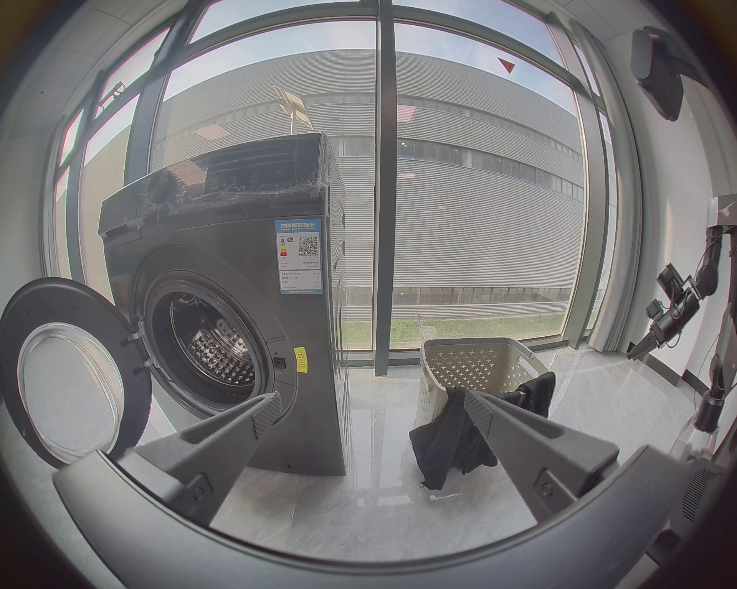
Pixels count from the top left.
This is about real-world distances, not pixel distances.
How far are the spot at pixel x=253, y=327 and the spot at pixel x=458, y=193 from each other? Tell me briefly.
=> Roughly 1.020m in a straight line.
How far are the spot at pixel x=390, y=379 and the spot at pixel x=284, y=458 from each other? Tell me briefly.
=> Roughly 0.636m in a straight line.
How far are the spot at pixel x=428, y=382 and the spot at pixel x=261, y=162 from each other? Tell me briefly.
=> Roughly 0.607m in a straight line.
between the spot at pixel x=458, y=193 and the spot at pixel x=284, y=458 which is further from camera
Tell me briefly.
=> The spot at pixel x=458, y=193 is deeper.
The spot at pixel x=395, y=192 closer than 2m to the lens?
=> Yes.
